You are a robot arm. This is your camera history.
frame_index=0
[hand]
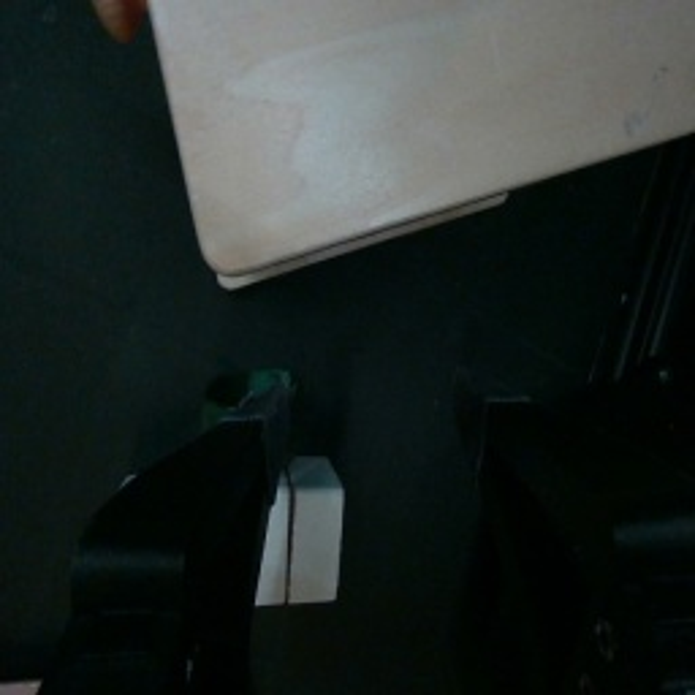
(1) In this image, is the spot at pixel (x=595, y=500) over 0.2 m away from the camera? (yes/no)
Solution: No
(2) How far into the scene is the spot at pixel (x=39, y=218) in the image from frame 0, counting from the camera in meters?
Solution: 0.169 m
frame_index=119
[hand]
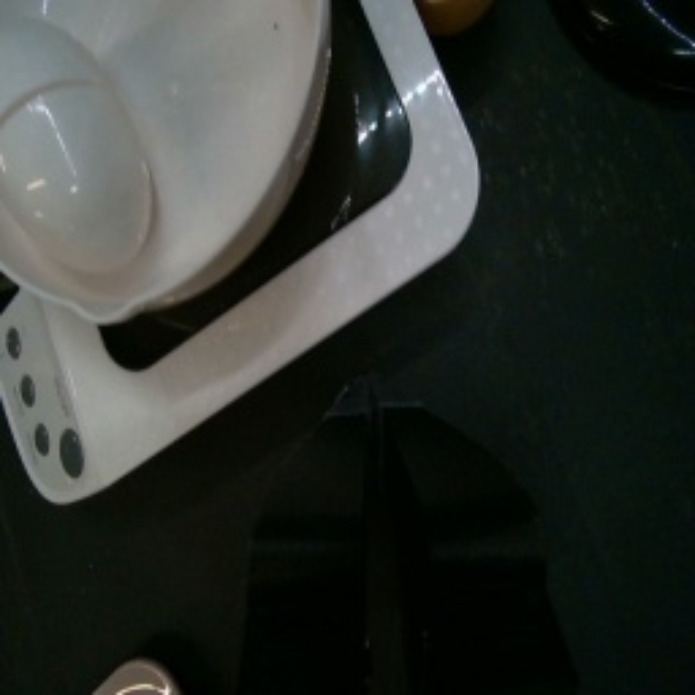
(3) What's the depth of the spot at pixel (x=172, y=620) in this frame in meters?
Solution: 0.168 m
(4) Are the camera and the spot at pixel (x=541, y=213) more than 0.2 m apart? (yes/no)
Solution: No
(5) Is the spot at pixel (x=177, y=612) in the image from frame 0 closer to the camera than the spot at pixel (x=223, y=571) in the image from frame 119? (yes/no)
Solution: Yes
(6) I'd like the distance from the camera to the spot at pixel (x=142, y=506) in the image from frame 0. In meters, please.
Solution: 0.079 m
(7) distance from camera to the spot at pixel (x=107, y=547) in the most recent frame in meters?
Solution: 0.176 m
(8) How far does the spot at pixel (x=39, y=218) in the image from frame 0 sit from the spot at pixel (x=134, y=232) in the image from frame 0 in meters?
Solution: 0.035 m
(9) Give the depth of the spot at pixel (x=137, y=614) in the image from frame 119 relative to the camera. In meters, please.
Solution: 0.171 m
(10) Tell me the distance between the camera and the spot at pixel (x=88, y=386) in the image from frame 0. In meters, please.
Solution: 0.177 m
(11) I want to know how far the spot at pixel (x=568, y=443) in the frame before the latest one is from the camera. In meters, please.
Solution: 0.091 m
